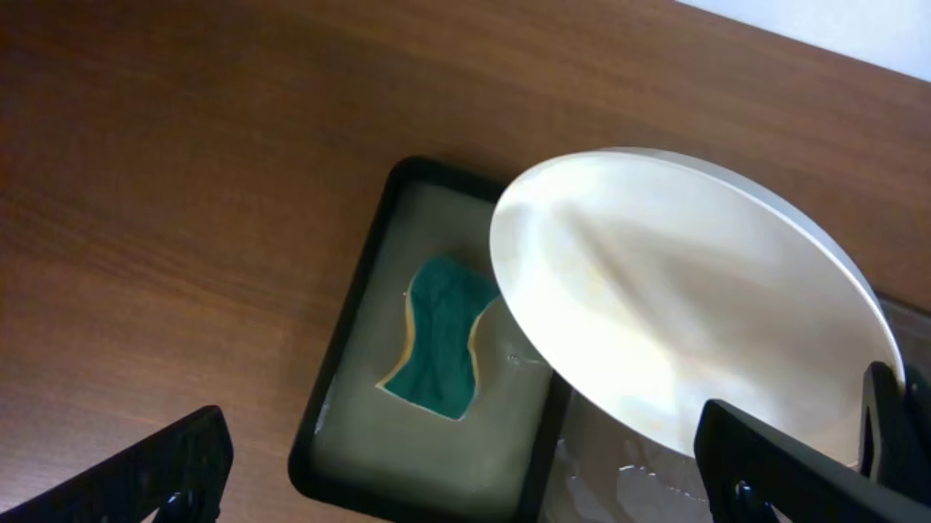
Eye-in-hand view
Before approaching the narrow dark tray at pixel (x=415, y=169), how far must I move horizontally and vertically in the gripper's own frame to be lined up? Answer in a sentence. In gripper coordinates, pointing the fingers straight at the narrow dark tray at pixel (x=415, y=169) calls for a shift of 45 mm left and 35 mm down.
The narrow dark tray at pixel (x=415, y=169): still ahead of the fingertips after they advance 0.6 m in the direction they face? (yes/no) no
